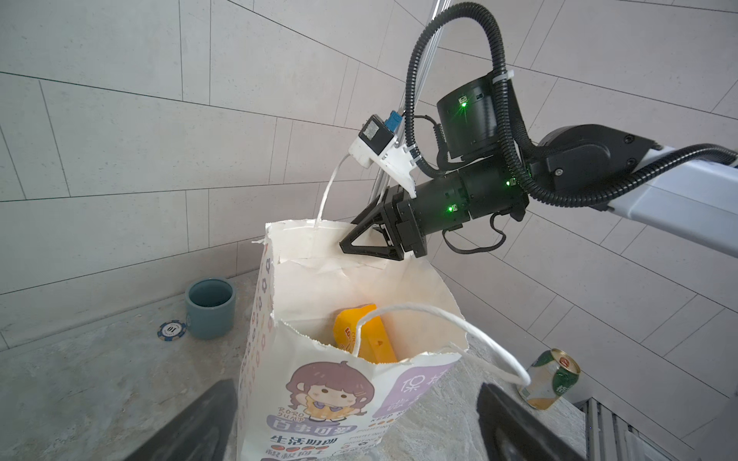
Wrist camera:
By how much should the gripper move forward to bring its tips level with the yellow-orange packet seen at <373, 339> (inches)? Still 9 in.
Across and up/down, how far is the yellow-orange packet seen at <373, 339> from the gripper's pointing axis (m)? The gripper should go 0.03 m right and 0.21 m down.
